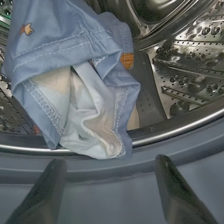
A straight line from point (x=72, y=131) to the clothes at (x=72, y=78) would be 34 millimetres long.
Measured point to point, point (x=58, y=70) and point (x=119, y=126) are 54 millimetres apart.
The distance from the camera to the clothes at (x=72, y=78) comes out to 146 millimetres.
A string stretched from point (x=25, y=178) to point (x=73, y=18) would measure 106 millimetres.
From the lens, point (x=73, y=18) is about 136 millimetres away.
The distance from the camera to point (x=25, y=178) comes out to 148 millimetres.
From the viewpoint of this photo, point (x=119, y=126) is 155 millimetres away.
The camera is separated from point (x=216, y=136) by 144 millimetres.
